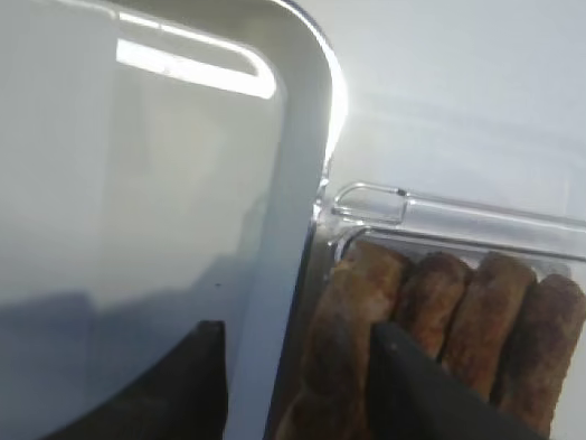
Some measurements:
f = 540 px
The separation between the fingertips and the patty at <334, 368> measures 0.9 centimeters.
